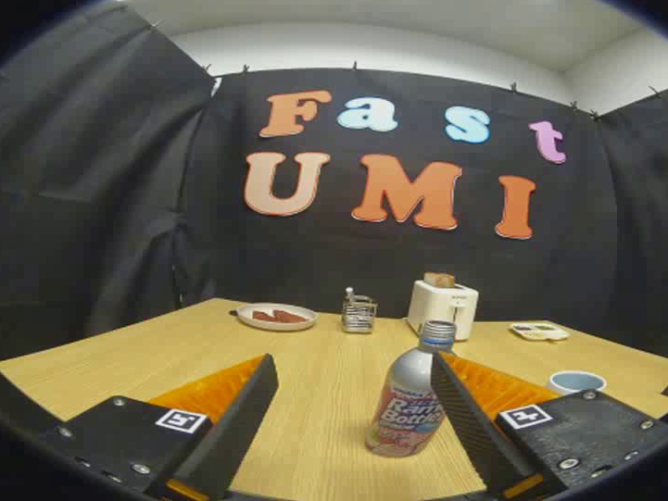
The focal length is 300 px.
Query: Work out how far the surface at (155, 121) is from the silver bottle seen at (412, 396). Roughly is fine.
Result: approximately 100 centimeters
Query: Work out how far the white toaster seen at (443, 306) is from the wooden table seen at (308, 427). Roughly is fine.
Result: approximately 42 centimeters
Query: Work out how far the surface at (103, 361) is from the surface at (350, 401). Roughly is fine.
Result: approximately 38 centimeters
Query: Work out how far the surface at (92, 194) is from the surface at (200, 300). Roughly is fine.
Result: approximately 51 centimeters
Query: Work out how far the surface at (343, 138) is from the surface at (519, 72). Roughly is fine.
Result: approximately 99 centimeters
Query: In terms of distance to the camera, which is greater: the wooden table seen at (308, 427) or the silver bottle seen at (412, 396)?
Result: the wooden table
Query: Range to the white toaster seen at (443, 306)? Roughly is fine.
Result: approximately 60 centimeters
